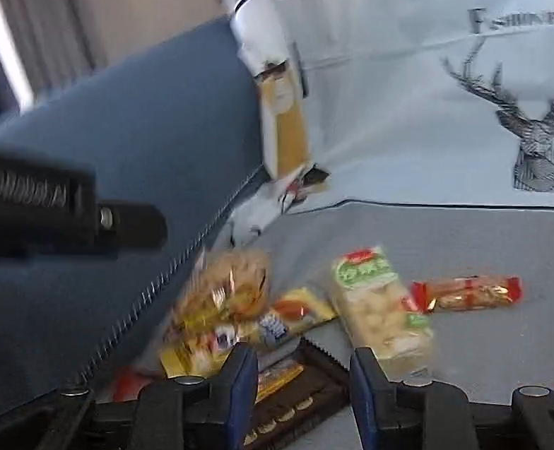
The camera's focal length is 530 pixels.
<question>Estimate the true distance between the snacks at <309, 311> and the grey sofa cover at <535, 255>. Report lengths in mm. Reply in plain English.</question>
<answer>Around 162 mm.</answer>
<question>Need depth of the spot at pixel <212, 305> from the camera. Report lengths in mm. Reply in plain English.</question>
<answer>319 mm.</answer>
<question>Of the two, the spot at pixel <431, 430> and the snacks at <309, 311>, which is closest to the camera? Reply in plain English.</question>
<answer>That would be the spot at pixel <431, 430>.</answer>
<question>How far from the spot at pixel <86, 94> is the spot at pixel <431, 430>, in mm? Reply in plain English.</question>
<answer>Just about 377 mm.</answer>
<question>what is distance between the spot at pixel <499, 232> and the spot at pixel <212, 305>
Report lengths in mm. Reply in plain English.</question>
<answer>About 216 mm.</answer>
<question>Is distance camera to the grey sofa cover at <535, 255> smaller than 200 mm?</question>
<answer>No.</answer>
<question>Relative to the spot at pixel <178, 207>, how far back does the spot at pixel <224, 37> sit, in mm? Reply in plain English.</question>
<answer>The spot at pixel <224, 37> is 136 mm farther back.</answer>
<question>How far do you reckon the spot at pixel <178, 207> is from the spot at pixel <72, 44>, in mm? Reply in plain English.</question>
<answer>Roughly 643 mm in a straight line.</answer>
